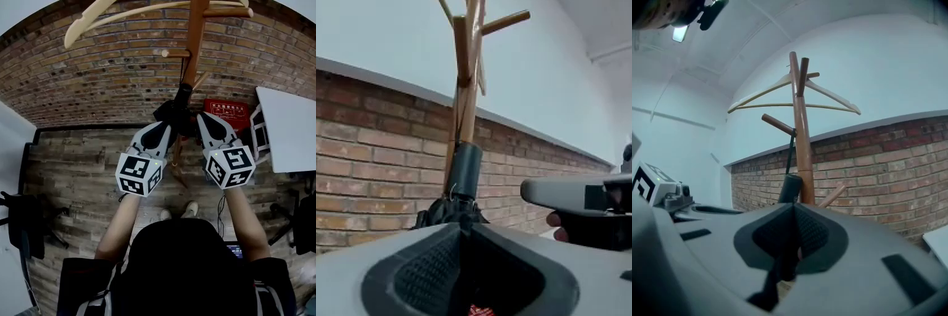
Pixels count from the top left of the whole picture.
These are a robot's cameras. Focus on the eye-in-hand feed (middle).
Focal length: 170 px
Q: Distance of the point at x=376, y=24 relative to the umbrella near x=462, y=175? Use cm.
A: 55.8 centimeters
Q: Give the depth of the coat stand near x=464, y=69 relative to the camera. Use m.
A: 0.196 meters
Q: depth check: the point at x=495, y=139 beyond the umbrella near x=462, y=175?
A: Yes
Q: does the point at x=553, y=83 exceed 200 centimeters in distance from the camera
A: No
